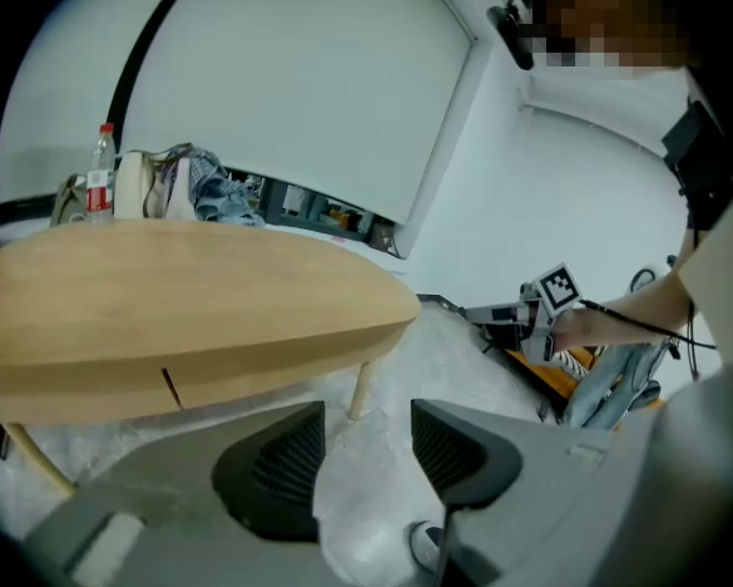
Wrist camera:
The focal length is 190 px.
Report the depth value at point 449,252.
The distance from the camera to point 449,252 is 179.4 centimeters.

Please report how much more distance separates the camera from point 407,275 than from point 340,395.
In this image, point 407,275 is behind point 340,395 by roughly 90.3 centimeters.

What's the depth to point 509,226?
From where the picture was taken, point 509,226 is about 161.6 centimeters away.

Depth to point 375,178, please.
Judging by eye, point 375,178 is 104.9 centimeters from the camera.

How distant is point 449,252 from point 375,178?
The straight-line distance between point 375,178 and point 449,252 is 110.4 centimeters.

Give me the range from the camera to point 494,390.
Point 494,390 is at a depth of 95.2 centimeters.

